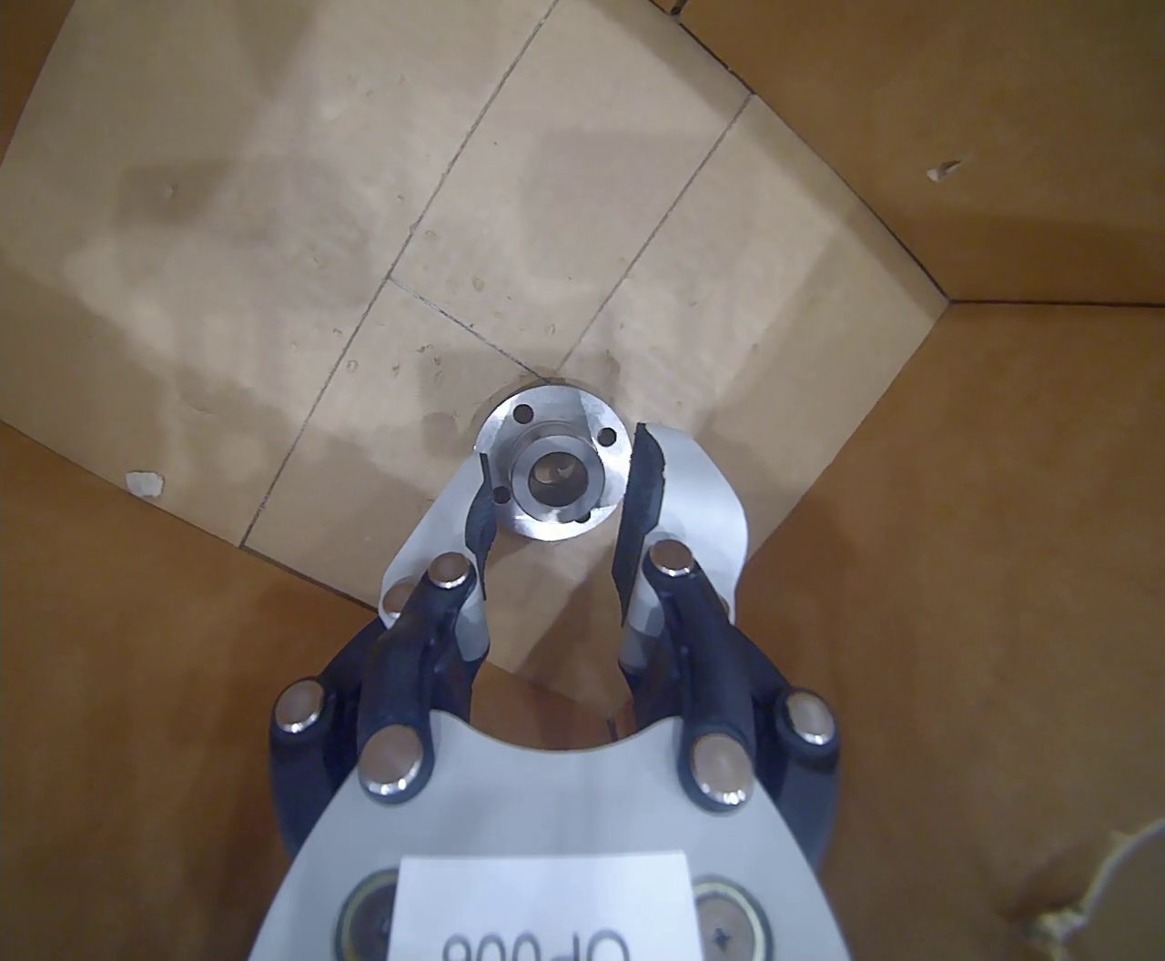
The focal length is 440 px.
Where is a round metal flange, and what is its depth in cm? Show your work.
Position in the image: (555, 473)
Edge pixels: (535, 387), (581, 533)
Span in pixels = sqrt((581 - 535)^2 + (533 - 387)^2) = 153 px
Real span: about 5.4 cm
Distance = focal length * real span / span in pixels = 440 * 5.4 / 153 = 15.5 cm
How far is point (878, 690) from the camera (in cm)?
11.1
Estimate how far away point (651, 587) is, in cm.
8.5
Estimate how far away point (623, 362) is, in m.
0.14
